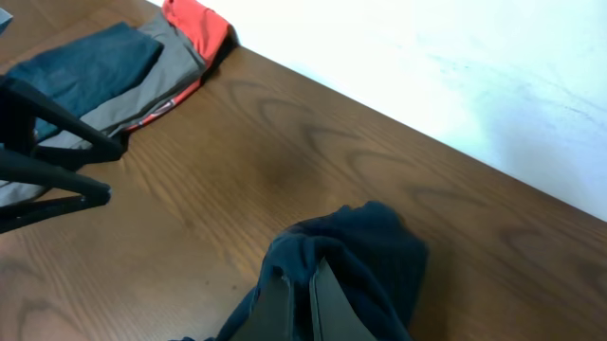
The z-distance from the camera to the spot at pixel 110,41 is 65.5 centimetres.
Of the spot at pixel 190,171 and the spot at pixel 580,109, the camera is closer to the spot at pixel 580,109.
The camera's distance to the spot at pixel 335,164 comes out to 49.7 centimetres.
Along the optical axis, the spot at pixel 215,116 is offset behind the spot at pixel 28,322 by 16.4 centimetres.
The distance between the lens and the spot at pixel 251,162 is 51.4 centimetres.
